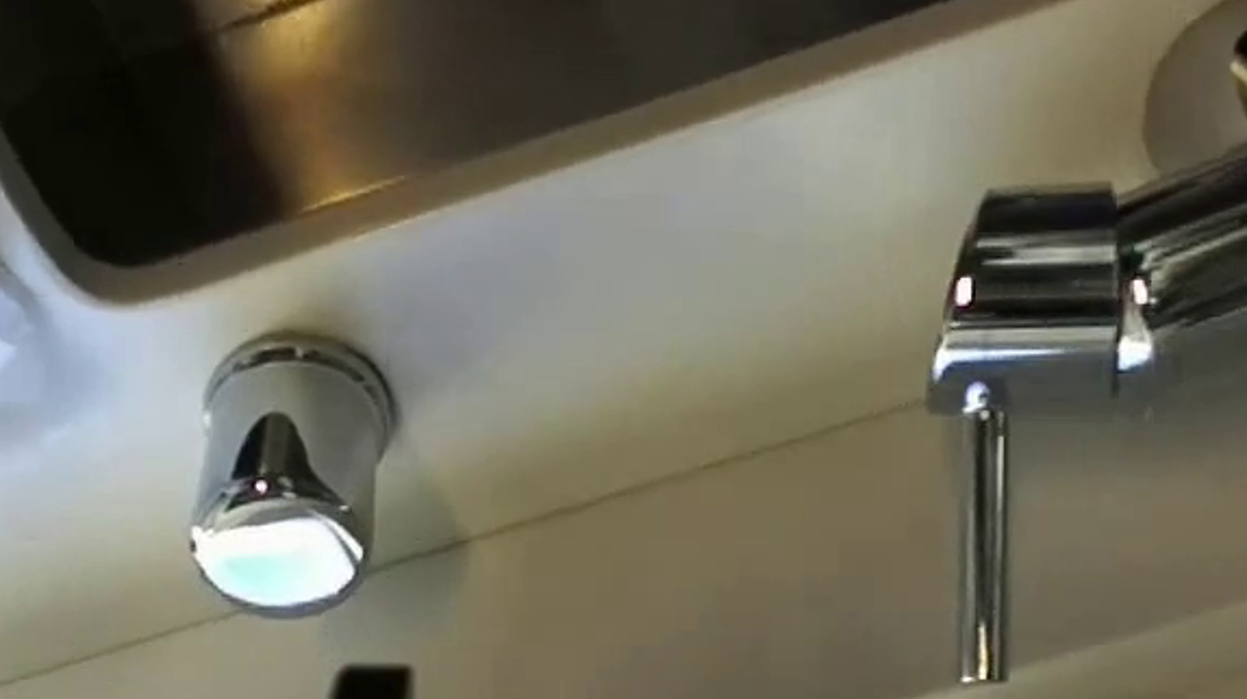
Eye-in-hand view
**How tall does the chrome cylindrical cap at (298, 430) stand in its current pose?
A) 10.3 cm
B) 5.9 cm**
B)

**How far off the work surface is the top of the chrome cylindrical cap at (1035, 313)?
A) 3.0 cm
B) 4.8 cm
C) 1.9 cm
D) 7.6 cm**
D)

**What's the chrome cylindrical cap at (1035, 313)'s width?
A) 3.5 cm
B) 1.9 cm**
A)

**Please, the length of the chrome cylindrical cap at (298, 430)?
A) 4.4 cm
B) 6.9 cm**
B)

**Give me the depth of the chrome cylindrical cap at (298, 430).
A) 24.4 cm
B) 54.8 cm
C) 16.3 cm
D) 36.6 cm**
D)

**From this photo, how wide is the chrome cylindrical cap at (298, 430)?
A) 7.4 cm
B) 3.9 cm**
B)

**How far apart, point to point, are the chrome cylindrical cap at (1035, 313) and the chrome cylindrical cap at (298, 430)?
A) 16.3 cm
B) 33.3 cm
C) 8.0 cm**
A)

